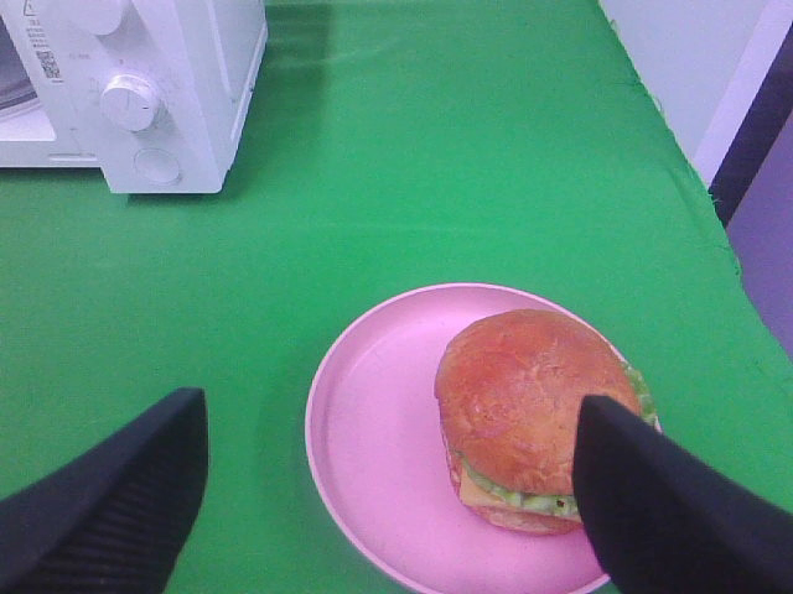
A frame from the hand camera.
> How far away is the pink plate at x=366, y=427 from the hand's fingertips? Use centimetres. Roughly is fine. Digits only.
27
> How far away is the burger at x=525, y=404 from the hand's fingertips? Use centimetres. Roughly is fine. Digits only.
19
